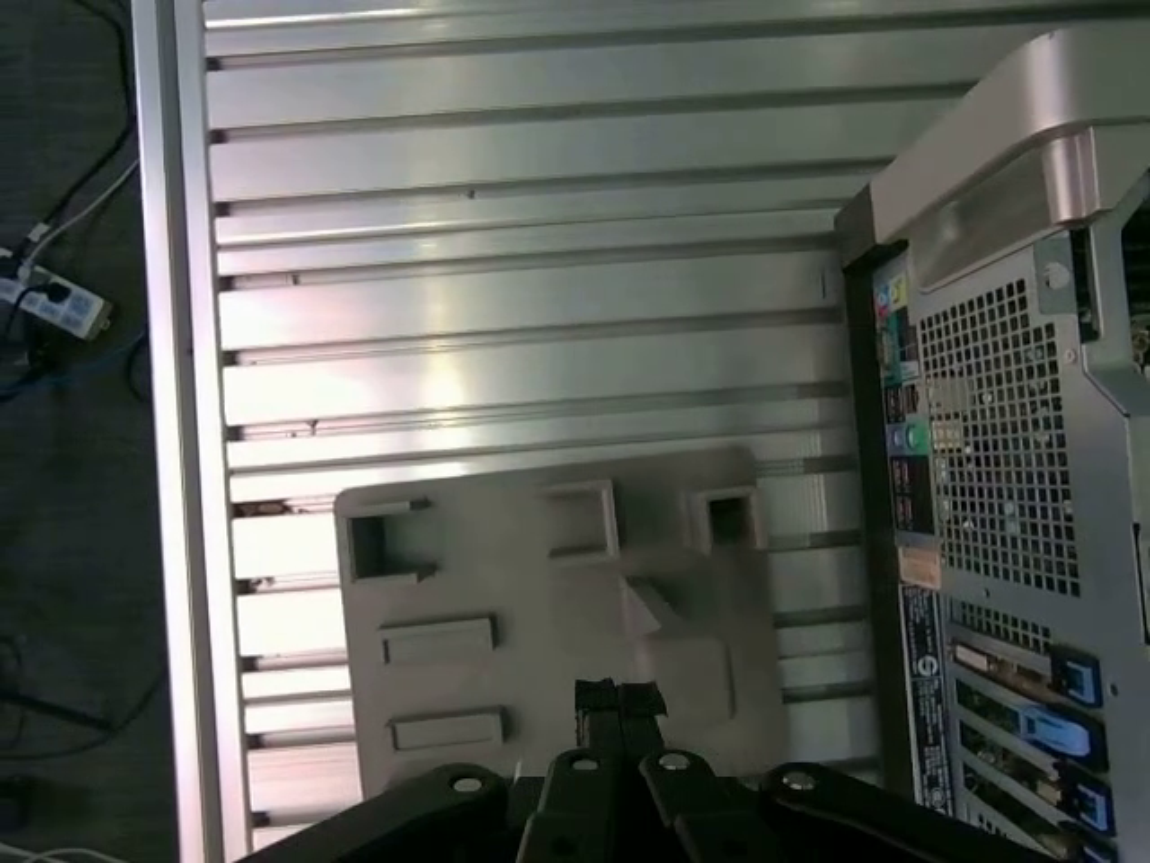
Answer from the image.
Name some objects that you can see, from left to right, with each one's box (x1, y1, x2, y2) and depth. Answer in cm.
- white power strip: [0, 248, 113, 340], 117.6 cm
- black cable: [13, 0, 137, 262], 121.4 cm
- gray plastic board: [336, 449, 787, 795], 36.0 cm

